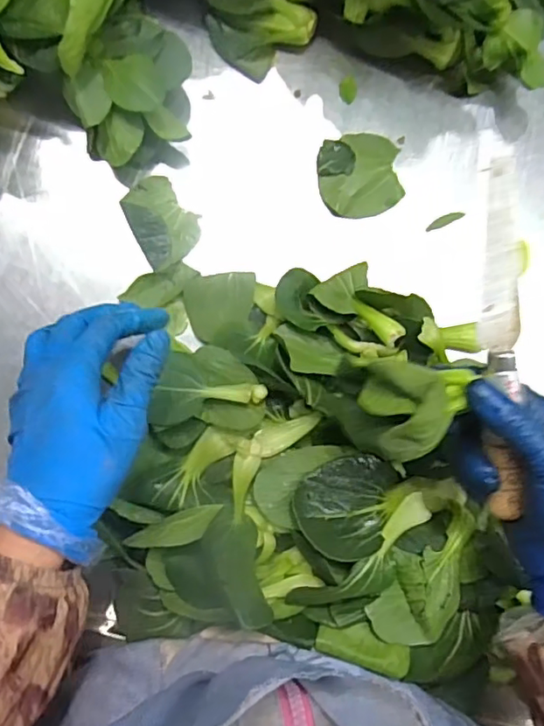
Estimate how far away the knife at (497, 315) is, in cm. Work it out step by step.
Edges: (495, 156), (507, 521)
Physical size across the line of sight ~ 19.6 cm
Size in pixels = sqrt((507 - 495)**2 + (521 - 156)**2) = 365 px
Focal length ~ 570 px
Depth = focal length * physical size / size in pixels = 570 * 19.6 / 365 = 30.6 cm
